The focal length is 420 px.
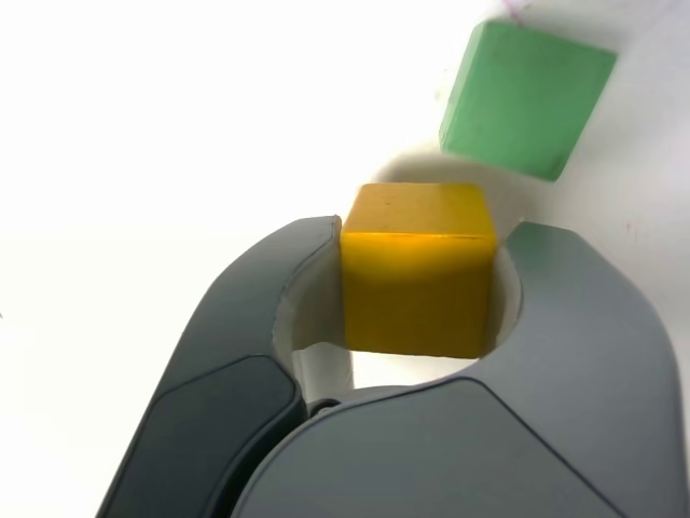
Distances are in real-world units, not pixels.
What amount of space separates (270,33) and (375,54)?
0.04 metres

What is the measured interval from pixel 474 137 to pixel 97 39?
0.17 metres

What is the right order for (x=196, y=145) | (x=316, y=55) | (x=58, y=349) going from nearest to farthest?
(x=316, y=55), (x=196, y=145), (x=58, y=349)

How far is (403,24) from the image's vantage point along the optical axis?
16.0 centimetres

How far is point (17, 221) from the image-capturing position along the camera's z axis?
9.30 inches

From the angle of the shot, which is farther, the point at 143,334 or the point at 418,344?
the point at 143,334

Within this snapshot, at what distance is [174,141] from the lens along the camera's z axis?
19.8 centimetres

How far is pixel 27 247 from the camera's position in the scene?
24.3 cm

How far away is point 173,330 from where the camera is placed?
0.25 m

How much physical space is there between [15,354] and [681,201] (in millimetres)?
390

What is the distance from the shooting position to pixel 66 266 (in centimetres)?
24.4

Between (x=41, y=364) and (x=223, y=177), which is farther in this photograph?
(x=41, y=364)

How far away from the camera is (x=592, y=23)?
5.85 inches

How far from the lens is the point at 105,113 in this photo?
0.651 feet

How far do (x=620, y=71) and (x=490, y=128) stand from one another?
0.06m

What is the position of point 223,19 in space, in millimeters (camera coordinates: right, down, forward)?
(-48, -98, 171)

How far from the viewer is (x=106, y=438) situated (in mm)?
308

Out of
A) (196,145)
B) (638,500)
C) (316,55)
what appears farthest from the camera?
(196,145)

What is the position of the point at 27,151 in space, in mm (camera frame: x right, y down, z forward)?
(-163, -56, 216)

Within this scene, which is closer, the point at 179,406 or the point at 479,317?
the point at 179,406

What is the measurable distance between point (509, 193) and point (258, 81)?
11.8 cm

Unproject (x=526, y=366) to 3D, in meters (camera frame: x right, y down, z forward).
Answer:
(0.028, 0.016, 0.064)

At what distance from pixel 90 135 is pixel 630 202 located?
0.25 metres
